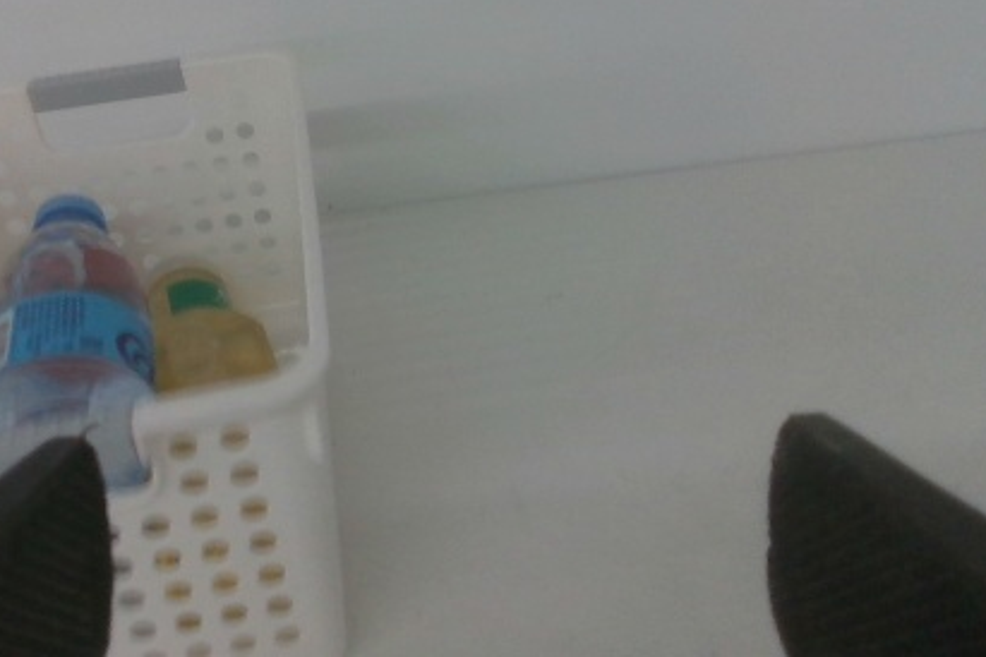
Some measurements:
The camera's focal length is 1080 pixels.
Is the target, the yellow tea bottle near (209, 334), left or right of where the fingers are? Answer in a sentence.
That's left.
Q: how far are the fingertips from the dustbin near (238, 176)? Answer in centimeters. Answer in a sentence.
The dustbin near (238, 176) is 43 cm away.
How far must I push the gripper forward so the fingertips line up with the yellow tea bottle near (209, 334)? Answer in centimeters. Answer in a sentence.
That'd be 32 cm.
